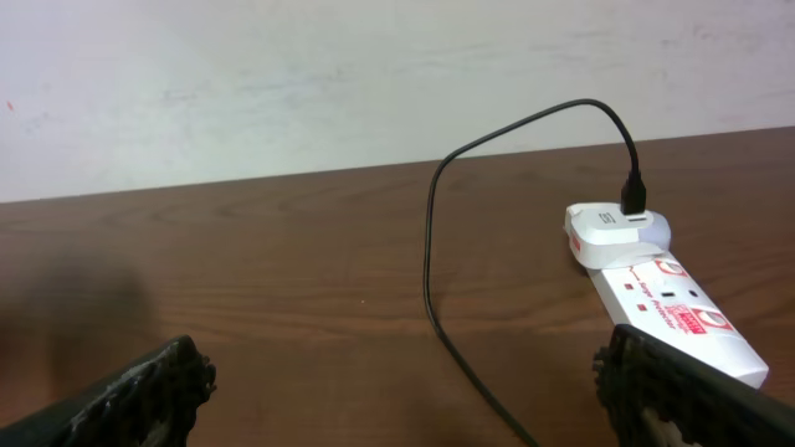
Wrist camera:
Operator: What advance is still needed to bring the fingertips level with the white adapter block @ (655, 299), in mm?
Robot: 166
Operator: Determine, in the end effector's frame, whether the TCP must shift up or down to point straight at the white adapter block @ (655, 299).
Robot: down
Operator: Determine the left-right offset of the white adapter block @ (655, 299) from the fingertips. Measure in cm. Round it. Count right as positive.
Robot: +19
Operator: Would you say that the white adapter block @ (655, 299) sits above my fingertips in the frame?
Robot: yes
